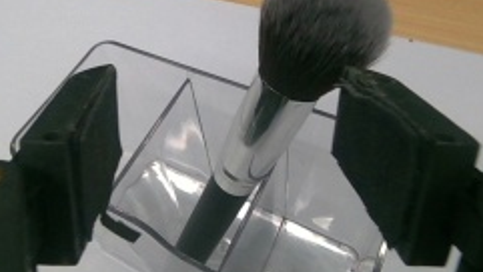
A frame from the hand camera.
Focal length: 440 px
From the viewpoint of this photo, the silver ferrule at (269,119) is 13.5 centimetres away.
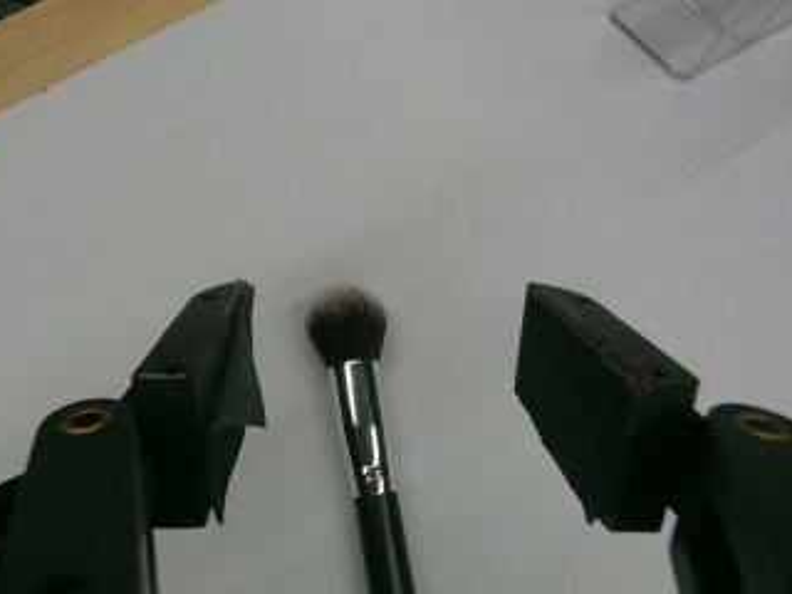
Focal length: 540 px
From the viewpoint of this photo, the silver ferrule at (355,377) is 21.1 centimetres away.
